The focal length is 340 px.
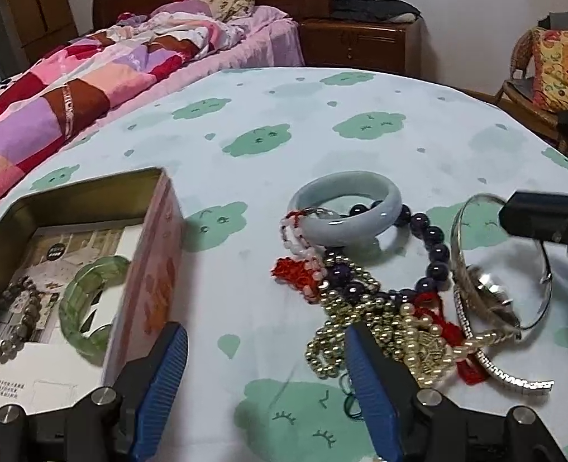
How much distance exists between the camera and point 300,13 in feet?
5.038

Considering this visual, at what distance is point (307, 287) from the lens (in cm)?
18.5

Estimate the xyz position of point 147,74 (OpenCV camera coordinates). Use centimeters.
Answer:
(-45.8, -54.2, 102.3)

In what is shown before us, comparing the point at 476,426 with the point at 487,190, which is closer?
the point at 476,426

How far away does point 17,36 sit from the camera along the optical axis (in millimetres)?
2056

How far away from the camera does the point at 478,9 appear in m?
1.294

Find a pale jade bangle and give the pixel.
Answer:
(347,208)

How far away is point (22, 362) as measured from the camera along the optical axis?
0.158 m

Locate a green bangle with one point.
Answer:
(93,303)

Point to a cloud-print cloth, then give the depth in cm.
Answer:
(316, 124), 33.1 cm

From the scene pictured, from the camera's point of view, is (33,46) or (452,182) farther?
(33,46)

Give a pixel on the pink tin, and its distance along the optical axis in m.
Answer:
(149, 280), 0.167 m

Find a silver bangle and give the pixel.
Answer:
(504, 269)

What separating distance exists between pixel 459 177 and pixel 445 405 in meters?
0.216

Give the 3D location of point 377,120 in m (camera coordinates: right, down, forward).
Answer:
(0.094, -0.110, 0.322)

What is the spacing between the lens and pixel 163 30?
4.148 feet

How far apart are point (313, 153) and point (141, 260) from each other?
0.184 meters

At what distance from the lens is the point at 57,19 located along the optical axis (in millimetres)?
2409

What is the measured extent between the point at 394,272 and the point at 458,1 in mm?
1864

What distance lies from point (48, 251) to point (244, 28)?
1.492 metres

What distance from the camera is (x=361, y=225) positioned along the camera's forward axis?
0.191 m

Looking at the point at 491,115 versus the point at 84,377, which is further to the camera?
the point at 491,115

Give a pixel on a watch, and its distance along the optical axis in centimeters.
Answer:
(487,294), 15.2 centimeters
